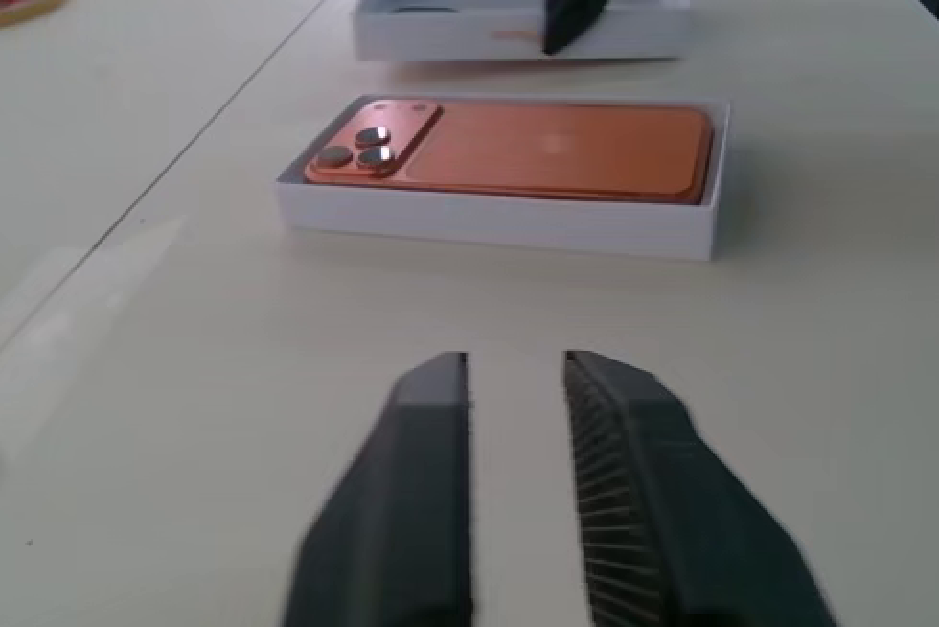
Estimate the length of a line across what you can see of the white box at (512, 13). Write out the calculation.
Actual size ~ 18.4 cm
Edges: (353, 15), (688, 11)
Size in the image = sqrt((688 - 353)**2 + (15 - 11)**2) = 335 px
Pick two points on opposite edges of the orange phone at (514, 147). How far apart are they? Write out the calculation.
Actual size ~ 16.0 cm
Edges: (327, 140), (708, 156)
Size in the image = sqrt((708 - 327)**2 + (156 - 140)**2) = 381 px
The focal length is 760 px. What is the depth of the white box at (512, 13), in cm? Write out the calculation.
Distance = focal length * actual size / size in the image = 760 * 18.4 / 335 = 41.7 cm
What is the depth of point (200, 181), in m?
0.372
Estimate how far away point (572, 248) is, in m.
0.282
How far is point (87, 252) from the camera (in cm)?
33.6
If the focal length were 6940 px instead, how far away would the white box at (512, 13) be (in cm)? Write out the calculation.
Distance = focal length * actual size / size in the image = 6940 * 18.4 / 335 = 381.2 cm
